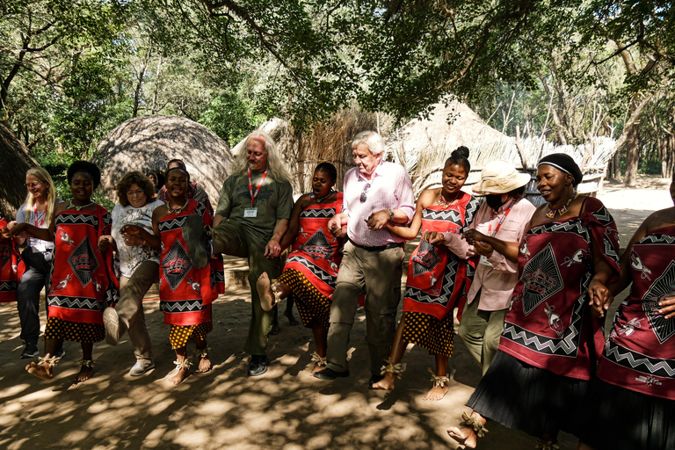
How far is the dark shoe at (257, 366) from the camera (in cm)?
412.3
